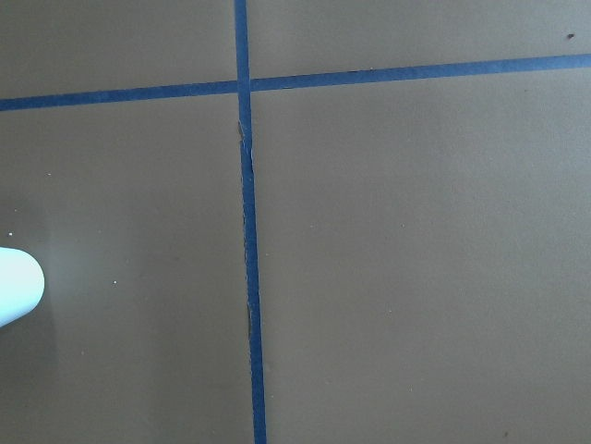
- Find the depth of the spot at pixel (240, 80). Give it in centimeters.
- 35.0 cm
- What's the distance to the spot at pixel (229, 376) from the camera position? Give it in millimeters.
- 349 mm
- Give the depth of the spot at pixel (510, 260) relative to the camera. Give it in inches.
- 13.2 in
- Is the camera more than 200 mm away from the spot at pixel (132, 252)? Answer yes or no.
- yes
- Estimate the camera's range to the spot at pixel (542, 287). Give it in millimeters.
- 334 mm
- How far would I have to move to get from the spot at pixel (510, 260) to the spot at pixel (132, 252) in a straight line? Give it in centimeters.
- 30.5 cm
